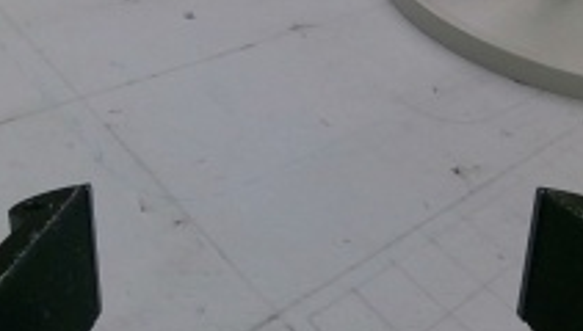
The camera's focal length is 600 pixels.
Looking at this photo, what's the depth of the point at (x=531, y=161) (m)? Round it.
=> Roughly 0.27 m.
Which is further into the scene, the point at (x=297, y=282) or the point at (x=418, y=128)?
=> The point at (x=418, y=128) is the farther one.
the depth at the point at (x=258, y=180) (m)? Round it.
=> Its depth is about 0.23 m.
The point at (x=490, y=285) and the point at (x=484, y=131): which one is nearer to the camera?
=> The point at (x=490, y=285), it seems.
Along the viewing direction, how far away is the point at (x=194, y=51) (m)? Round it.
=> It's 0.29 m away.
